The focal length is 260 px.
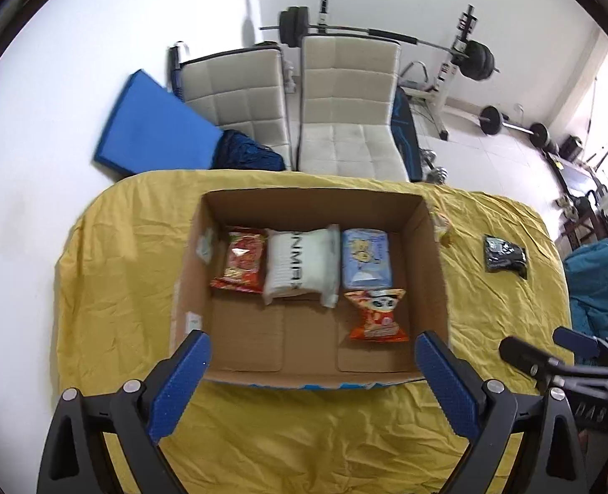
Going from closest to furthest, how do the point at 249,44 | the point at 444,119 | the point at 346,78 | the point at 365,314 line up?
the point at 365,314, the point at 346,78, the point at 249,44, the point at 444,119

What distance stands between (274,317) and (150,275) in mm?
229

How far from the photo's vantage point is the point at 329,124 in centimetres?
95.7

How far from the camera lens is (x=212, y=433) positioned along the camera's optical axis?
0.276 m

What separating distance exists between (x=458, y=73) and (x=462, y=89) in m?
0.352

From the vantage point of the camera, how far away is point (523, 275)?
0.373 meters

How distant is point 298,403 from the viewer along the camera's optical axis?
0.307 meters

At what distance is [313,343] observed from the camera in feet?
1.097

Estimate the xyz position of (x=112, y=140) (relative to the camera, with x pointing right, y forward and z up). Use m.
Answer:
(-0.450, 0.435, 0.255)

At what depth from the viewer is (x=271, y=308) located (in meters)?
0.356

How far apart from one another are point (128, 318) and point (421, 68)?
2159 millimetres

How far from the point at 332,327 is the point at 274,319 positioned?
0.275ft

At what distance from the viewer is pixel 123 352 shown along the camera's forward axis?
0.316 metres

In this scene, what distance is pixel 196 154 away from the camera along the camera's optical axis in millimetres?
711

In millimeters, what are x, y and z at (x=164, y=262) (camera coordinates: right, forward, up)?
(-238, 390, -24)

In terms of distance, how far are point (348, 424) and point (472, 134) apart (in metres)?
2.191

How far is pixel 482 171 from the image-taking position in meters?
1.413

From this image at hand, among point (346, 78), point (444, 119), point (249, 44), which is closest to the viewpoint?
point (346, 78)

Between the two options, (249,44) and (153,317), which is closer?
(153,317)

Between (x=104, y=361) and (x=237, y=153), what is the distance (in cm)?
70.6

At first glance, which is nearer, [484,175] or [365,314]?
[365,314]

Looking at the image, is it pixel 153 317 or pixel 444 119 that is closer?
pixel 153 317

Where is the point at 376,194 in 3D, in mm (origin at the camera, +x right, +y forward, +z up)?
(98, 331, 72)
